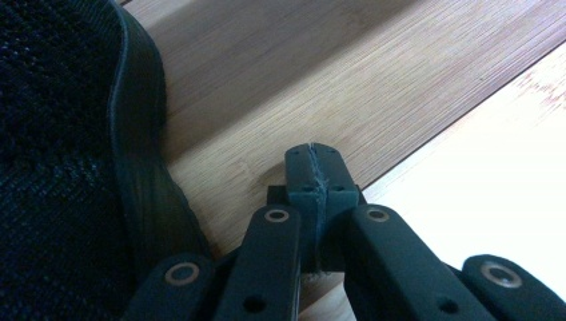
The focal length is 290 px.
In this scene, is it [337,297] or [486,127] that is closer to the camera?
[337,297]

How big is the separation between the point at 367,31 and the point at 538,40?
2.75 inches

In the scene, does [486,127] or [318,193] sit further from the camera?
[486,127]

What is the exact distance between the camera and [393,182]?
110 mm

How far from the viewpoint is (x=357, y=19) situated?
14.6 centimetres

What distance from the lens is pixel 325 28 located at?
0.485ft

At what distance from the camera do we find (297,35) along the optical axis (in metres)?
0.150

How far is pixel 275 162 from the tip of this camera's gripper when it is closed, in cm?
1.6

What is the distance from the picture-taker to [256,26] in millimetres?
158

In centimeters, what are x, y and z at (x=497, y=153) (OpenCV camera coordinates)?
(8.0, -0.3, 10.8)

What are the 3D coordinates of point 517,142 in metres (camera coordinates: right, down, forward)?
(0.088, -0.007, 0.108)

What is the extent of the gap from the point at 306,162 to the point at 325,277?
35 mm

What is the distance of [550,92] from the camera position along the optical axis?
11.3cm

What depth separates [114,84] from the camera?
114mm

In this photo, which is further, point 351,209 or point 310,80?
point 310,80

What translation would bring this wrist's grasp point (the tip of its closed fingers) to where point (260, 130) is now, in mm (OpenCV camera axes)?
(-20, -21, 16)

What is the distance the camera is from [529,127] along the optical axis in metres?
0.109

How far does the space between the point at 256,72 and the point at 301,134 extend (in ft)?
0.143

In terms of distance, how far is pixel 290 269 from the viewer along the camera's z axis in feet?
0.182

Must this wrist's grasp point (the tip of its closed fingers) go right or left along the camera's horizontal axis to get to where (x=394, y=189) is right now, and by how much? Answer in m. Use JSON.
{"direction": "right", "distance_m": 0.032}

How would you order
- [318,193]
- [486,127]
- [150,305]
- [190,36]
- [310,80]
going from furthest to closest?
[190,36] > [310,80] > [486,127] > [318,193] > [150,305]

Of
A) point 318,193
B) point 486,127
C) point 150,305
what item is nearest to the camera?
point 150,305

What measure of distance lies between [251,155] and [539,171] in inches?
4.26

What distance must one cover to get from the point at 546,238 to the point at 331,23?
12.6 centimetres

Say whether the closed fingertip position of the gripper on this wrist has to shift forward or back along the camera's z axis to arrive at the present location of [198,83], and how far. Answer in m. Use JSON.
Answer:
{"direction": "forward", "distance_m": 0.037}

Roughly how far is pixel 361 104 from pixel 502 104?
2.16 inches

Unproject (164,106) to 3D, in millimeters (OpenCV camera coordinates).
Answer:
(-60, -28, 147)
